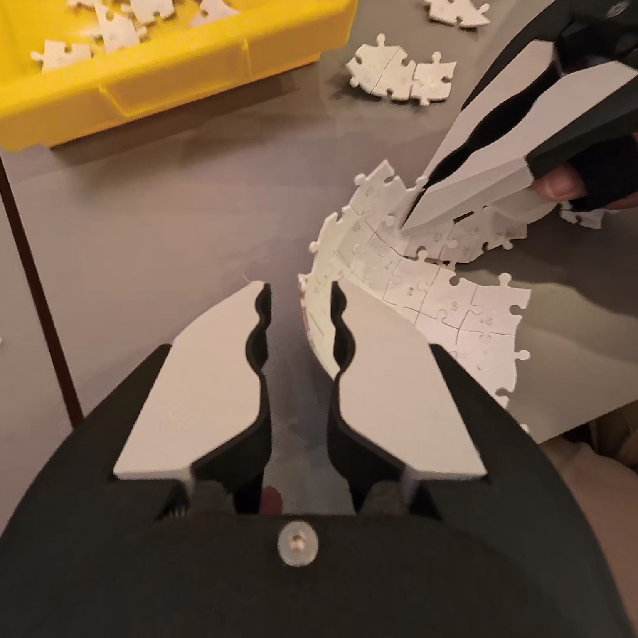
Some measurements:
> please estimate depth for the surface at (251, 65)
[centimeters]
It's about 18.4 cm away.
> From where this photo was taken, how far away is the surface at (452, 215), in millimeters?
Depth: 174 mm.
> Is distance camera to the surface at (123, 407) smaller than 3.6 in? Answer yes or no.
Yes.
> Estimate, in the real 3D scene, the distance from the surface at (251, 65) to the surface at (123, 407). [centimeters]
Somewhere around 19.8 cm.
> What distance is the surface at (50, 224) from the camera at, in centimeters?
19.7 cm or so.
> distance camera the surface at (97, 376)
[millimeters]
Somewhere near 191 mm.
